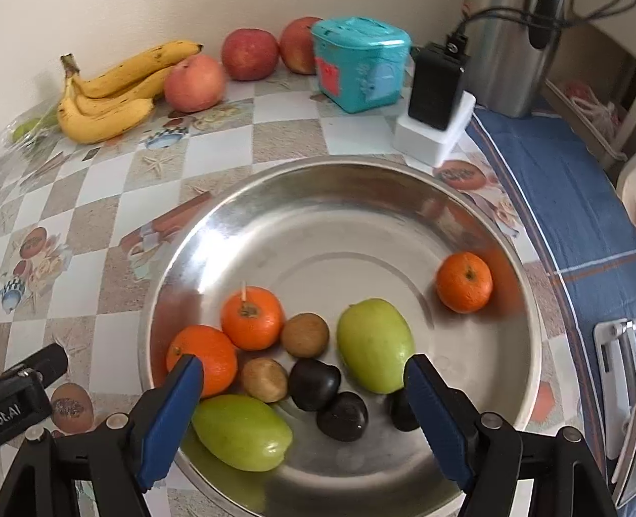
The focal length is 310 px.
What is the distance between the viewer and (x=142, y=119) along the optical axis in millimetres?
302

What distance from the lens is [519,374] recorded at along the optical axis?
140mm

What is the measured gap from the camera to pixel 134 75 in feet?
0.981

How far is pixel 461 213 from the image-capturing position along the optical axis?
0.192 m

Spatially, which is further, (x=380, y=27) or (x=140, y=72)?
(x=140, y=72)

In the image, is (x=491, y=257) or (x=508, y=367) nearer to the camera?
(x=508, y=367)

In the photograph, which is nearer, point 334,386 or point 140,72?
point 334,386

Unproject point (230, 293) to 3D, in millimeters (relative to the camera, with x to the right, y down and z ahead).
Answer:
(-58, 23, 198)

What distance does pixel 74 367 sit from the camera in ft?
0.564

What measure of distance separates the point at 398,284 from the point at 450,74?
16.1 cm

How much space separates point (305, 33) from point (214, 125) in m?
0.158

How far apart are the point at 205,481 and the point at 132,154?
0.314m

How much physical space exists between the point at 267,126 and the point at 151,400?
0.887 ft

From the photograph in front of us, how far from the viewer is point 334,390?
147 mm

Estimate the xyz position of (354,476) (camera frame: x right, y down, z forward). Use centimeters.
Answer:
(2.2, 11.9, 14.0)

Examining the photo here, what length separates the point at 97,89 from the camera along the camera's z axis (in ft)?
0.962

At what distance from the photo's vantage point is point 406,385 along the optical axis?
106 millimetres

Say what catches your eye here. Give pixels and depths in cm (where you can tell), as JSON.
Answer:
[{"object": "teal box", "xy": [359, 63], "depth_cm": 23.9}, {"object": "white block", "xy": [426, 138], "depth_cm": 23.5}, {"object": "steel kettle", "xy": [505, 30]}, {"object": "steel bowl", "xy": [333, 163], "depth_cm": 21.0}]
